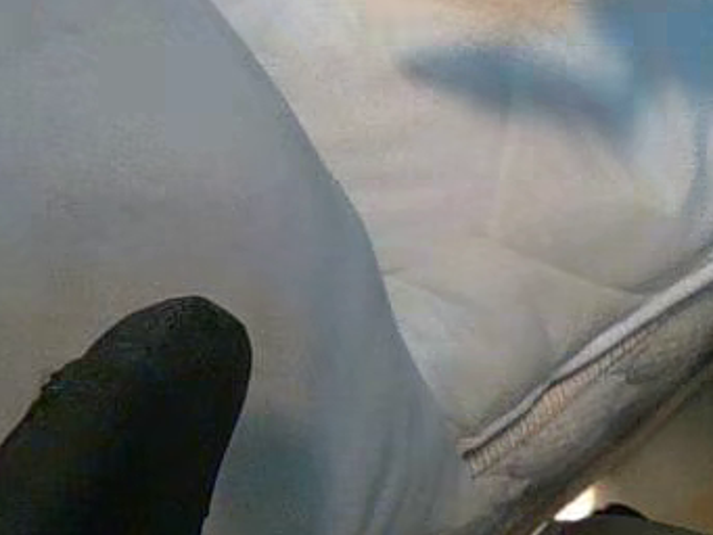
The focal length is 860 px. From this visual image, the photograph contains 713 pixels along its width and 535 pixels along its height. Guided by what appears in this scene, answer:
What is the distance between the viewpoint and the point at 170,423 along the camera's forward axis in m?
0.08

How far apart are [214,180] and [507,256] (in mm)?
162

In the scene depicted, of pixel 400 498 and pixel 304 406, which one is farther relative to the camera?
pixel 400 498

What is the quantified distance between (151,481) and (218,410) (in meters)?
0.02

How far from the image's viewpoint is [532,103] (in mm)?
312

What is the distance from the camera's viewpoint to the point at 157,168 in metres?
0.17

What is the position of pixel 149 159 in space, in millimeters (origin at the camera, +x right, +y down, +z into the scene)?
(-38, -20, 166)

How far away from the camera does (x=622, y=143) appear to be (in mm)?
315

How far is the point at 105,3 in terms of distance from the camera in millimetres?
179

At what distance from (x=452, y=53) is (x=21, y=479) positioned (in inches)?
10.71

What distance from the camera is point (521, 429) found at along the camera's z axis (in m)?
0.36

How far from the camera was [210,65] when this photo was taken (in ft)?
0.63

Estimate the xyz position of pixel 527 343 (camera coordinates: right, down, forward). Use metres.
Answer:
(0.065, 0.030, 0.320)

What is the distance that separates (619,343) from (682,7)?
0.14 m

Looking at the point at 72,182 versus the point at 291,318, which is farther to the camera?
the point at 291,318

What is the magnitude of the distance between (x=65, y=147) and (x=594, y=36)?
22.2cm

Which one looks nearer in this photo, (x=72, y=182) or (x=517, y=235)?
(x=72, y=182)

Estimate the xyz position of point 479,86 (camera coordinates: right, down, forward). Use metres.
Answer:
(0.046, -0.066, 0.313)

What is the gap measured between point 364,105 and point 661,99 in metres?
0.11

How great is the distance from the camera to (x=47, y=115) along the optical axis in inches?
6.18

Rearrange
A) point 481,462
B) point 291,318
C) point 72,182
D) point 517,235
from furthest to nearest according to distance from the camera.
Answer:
point 481,462, point 517,235, point 291,318, point 72,182

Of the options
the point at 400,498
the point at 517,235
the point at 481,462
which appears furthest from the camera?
the point at 481,462

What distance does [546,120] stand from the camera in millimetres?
312
